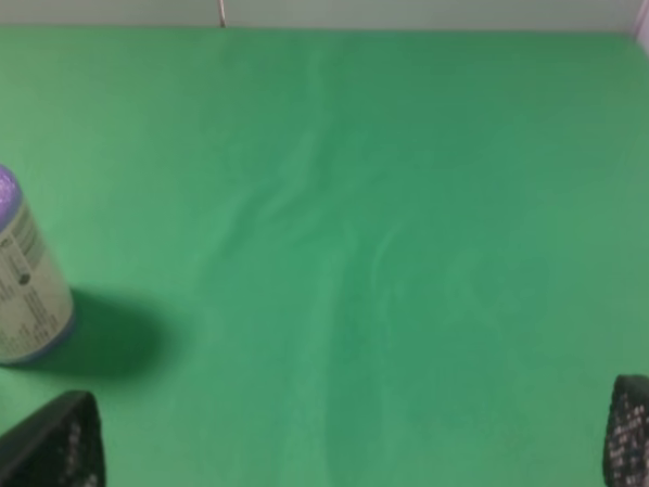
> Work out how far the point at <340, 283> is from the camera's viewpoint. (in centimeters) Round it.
44 cm
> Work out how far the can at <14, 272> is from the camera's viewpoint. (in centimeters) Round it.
34 cm
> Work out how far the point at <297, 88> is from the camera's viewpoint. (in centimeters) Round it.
59 cm
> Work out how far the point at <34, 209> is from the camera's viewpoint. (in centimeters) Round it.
48 cm
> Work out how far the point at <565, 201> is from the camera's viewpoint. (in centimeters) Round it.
51 cm
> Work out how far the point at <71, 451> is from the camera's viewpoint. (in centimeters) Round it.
11 cm
